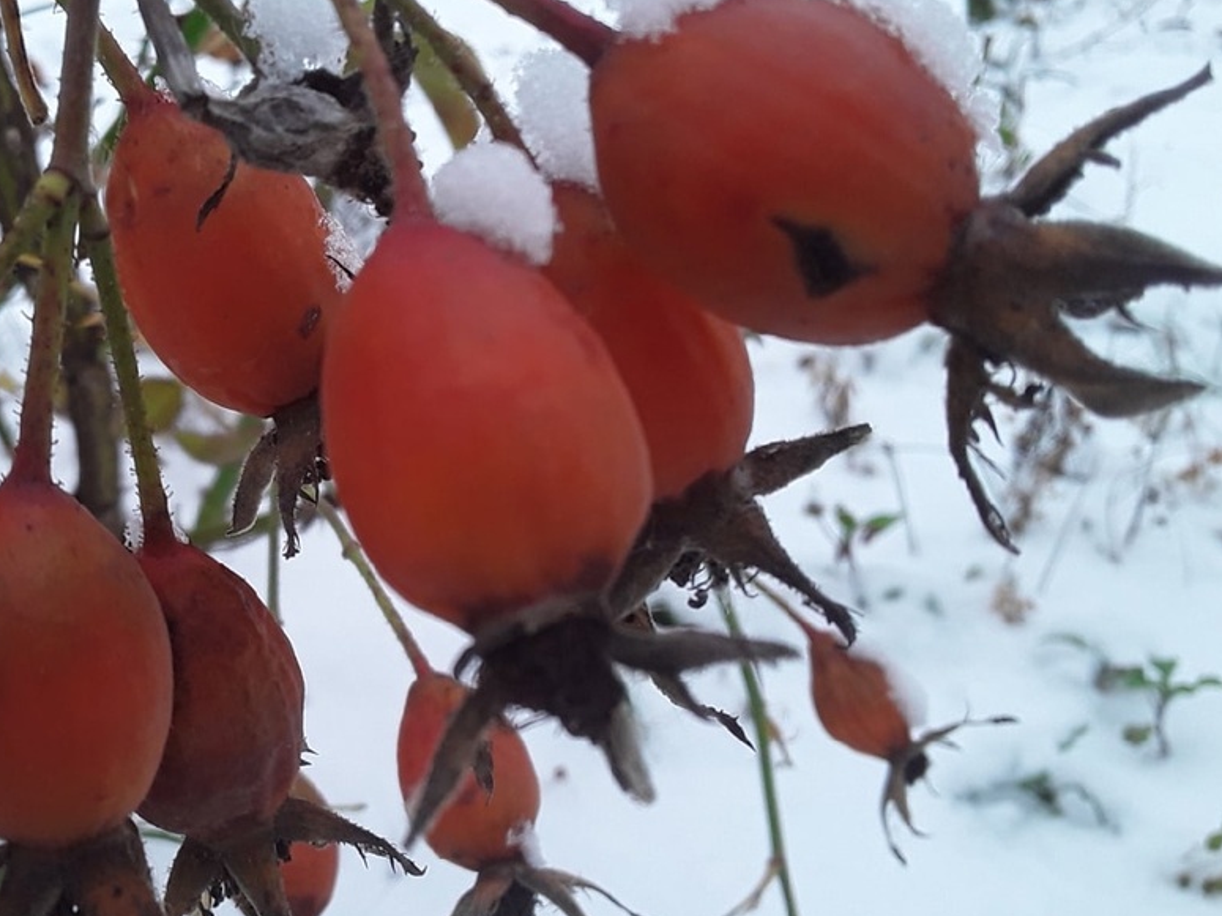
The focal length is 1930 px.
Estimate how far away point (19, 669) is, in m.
0.105
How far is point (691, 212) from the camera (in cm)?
9.2
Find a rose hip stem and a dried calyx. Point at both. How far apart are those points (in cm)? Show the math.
Rose hip stem: at (63, 216), depth ~ 11.4 cm
Dried calyx: at (1052, 287), depth ~ 9.4 cm
Difference across the image ~ 5.1 cm
Depth difference = 11.4 - 9.4 = 2.0 cm
Straight-line distance = sqrt(difference across the image**2 + depth difference**2) = sqrt(5.1**2 + 2.0**2) = 5.5 cm
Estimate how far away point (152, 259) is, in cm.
11.9
